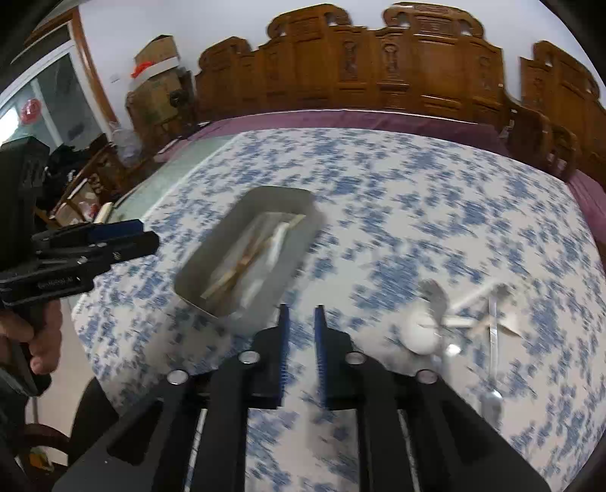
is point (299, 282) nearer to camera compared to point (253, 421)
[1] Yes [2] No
[2] No
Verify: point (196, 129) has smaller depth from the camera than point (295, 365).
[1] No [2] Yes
[1] No
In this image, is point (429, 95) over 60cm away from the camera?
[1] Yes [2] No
[1] Yes
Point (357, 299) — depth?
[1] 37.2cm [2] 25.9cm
[2] 25.9cm
